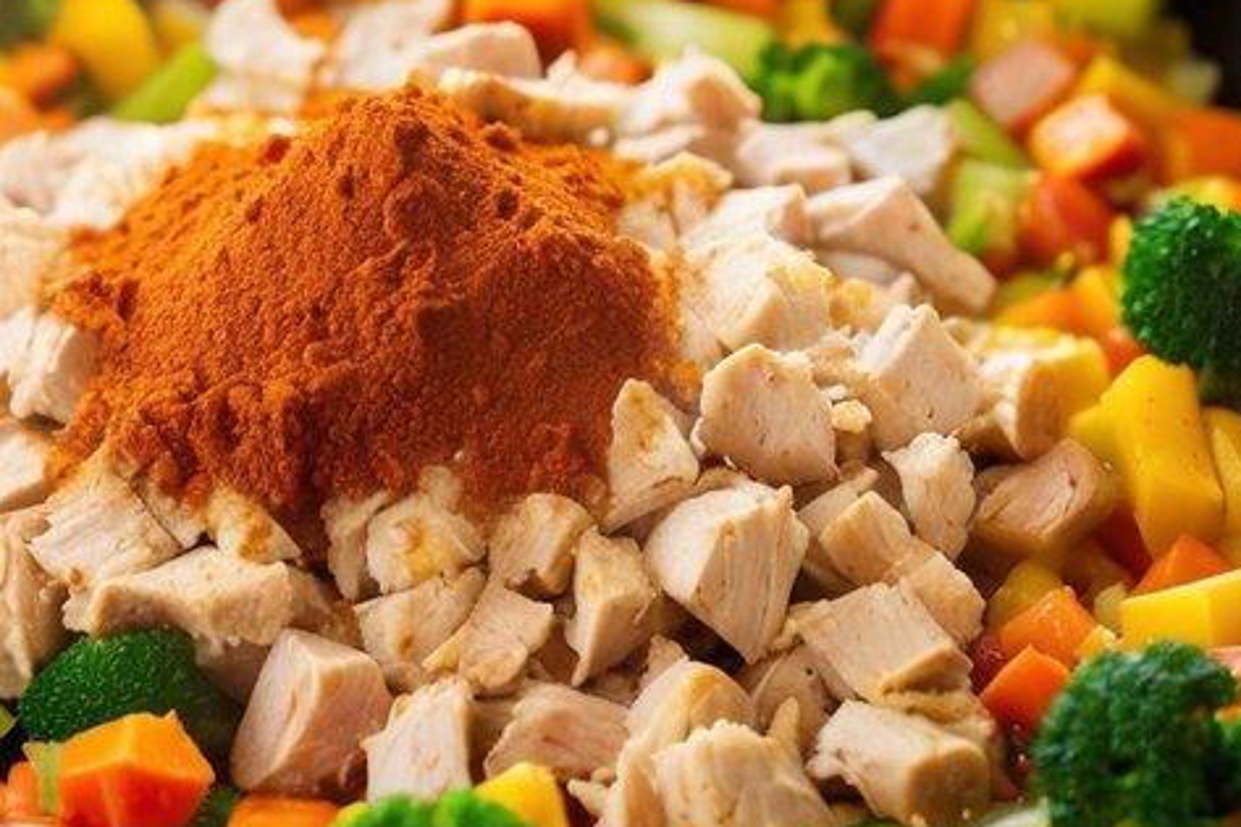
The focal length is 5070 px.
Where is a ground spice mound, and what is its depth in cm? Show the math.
Pixel: (371, 313)
Edge pixels: (64, 313), (662, 282)
Apparent size = √((662 - 64)² + (313 - 282)²) = 599 px
True size ≈ 8.6 cm
Depth = focal length · true size / apparent size = 5070 · 8.6 / 599 = 72.8 cm
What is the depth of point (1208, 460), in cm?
77.4
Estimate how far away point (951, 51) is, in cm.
87.9
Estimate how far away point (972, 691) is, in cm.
74.2
